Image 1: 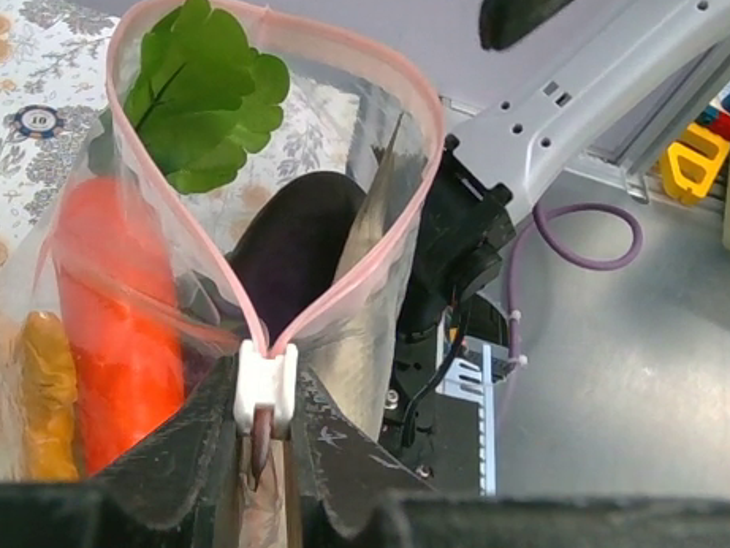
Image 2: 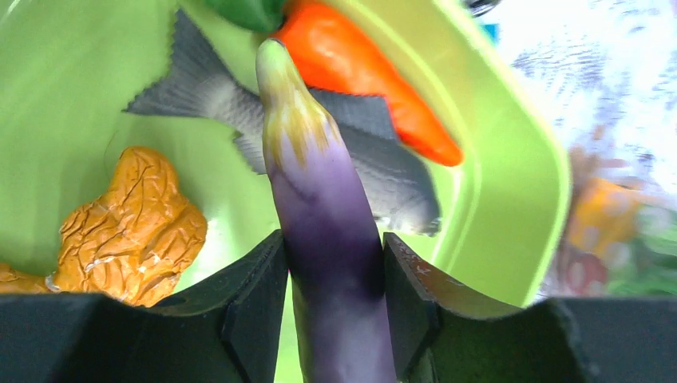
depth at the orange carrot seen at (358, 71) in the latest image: 0.183 m.
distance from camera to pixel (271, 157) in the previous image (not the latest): 0.609 m.
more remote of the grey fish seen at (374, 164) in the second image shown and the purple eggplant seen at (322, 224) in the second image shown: The grey fish.
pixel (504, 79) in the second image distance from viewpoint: 0.186 m.
